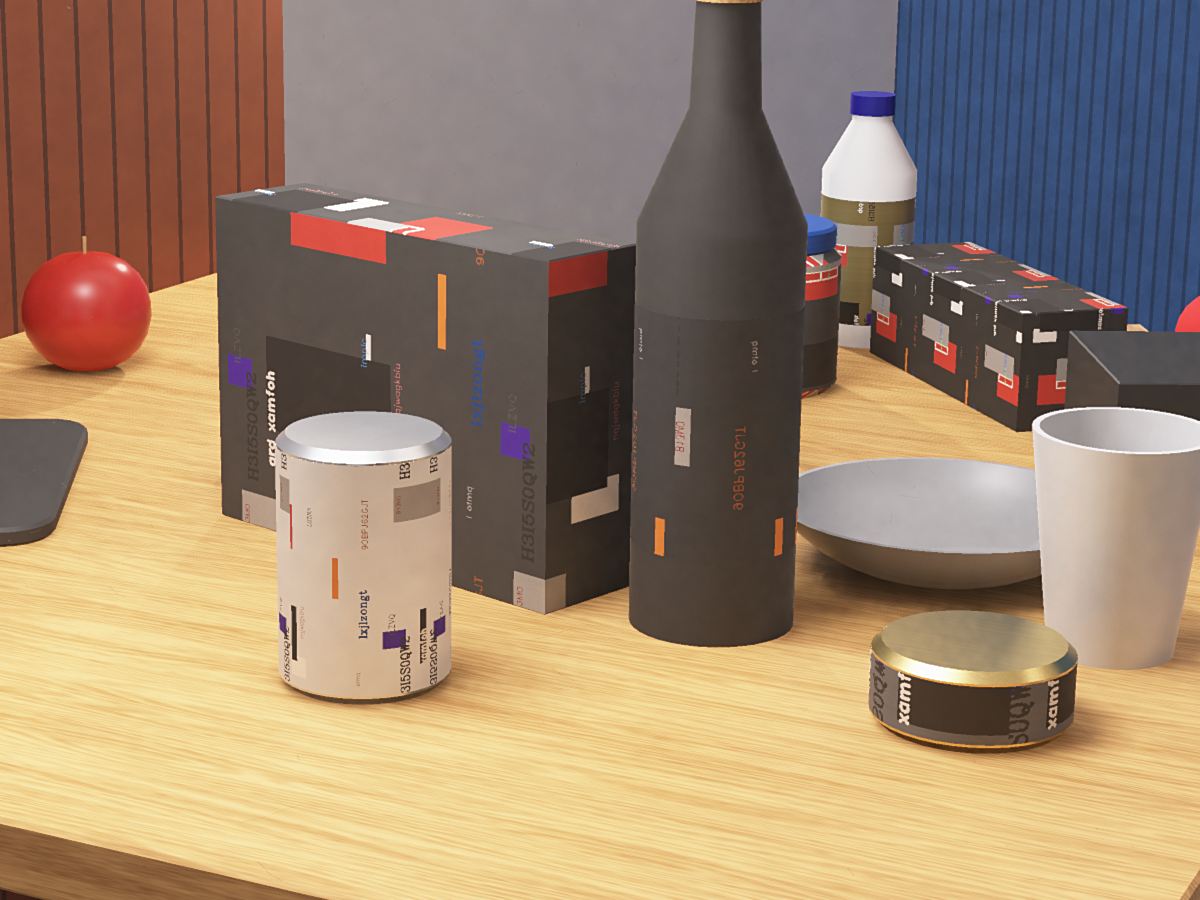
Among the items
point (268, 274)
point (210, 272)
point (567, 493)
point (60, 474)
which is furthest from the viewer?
point (210, 272)

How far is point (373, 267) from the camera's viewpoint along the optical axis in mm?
1275

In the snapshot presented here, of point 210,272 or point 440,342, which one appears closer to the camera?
point 440,342

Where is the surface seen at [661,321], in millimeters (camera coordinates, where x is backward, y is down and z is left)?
(-1173, -56, -27)

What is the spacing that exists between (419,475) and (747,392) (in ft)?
0.52

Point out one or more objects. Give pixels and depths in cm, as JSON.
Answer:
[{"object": "box", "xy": [981, 326], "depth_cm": 161.0}, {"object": "cup", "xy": [1117, 529], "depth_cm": 115.7}]

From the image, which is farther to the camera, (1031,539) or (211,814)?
(1031,539)

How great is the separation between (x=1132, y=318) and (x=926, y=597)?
360.1 cm

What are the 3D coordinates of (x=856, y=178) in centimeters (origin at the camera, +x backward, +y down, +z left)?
(-175.8, -17.8, -16.8)

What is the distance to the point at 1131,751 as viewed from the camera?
1.09 m

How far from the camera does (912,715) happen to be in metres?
1.08

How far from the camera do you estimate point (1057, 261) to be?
492.7 centimetres

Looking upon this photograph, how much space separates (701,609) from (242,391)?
0.29 meters

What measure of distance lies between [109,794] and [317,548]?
141 mm

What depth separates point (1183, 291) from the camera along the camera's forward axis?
4656 mm

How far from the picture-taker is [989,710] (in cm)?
107.3

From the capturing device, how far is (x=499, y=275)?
1219mm

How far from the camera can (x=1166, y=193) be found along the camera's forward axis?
466.1 centimetres
